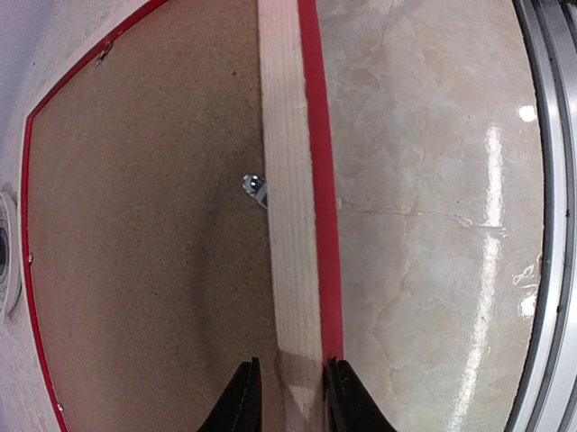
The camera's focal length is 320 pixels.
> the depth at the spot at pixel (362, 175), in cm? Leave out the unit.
19.1
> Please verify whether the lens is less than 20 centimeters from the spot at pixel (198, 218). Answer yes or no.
yes
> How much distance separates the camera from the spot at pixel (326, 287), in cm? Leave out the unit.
10.1
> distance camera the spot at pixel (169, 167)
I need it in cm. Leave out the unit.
15.3
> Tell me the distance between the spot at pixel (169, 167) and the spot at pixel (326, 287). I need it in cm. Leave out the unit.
10.2
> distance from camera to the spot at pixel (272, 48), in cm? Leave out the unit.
10.7
